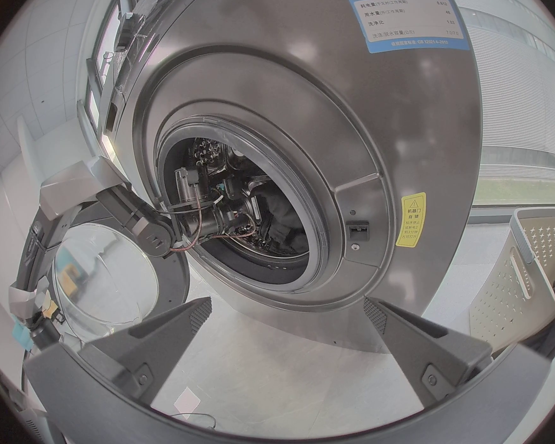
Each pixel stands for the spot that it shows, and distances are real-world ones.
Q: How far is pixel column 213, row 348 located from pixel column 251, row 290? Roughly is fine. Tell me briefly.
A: Best guess: 409 mm.
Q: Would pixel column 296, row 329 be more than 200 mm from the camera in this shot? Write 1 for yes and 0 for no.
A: 1
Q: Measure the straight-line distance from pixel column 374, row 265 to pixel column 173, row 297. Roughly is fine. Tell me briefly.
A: 480 mm or so.
